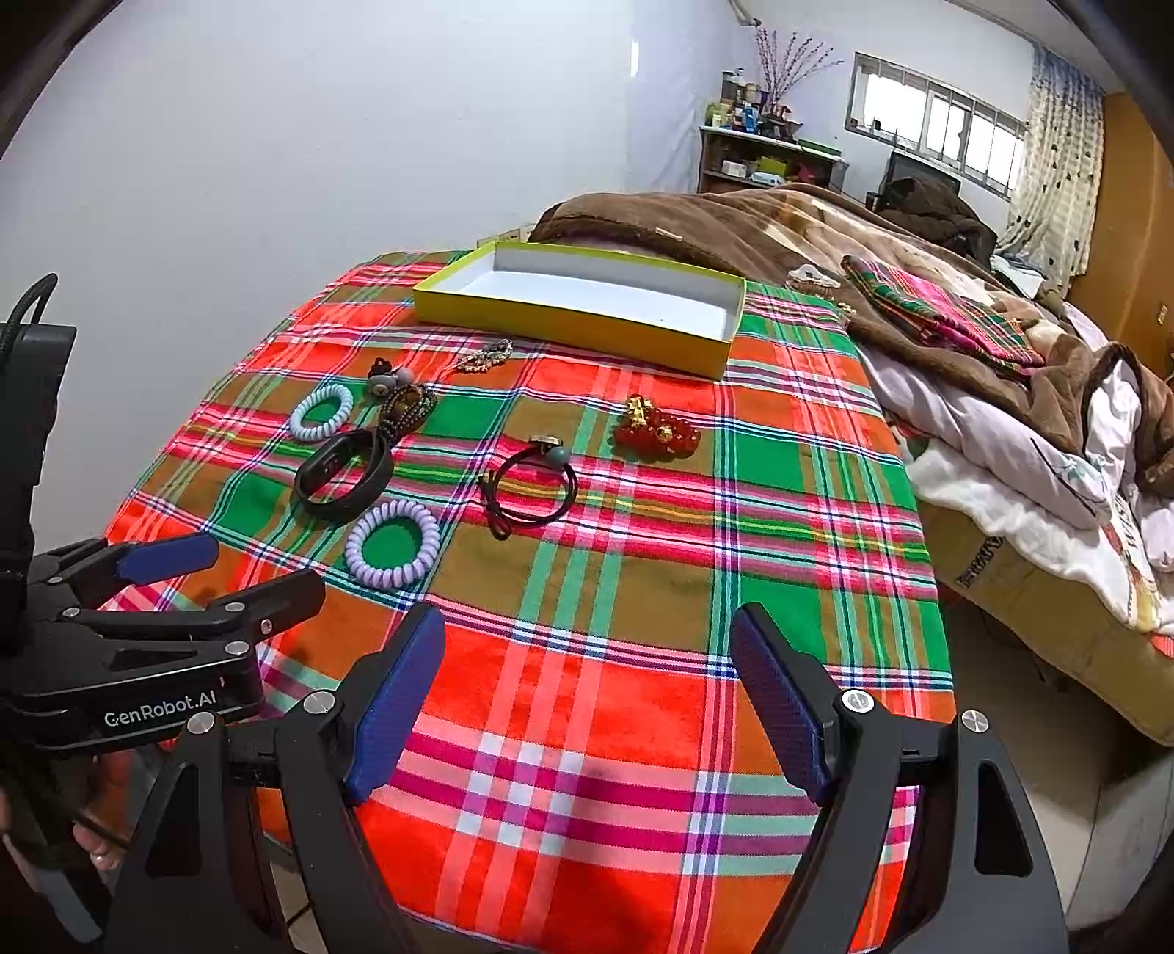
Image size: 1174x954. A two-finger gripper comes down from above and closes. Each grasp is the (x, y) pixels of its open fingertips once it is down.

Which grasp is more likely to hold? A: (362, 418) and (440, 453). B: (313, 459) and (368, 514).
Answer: B

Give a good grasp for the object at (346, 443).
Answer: [[289, 499], [405, 456]]

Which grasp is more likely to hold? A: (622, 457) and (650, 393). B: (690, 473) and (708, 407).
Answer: A

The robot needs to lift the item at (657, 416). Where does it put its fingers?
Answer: [[643, 462], [661, 396]]

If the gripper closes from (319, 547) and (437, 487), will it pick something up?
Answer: No

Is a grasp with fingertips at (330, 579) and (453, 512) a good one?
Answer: Yes

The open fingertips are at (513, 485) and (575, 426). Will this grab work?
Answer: Yes

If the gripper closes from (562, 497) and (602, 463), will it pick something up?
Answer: No

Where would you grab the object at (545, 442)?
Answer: [[537, 475], [576, 443]]

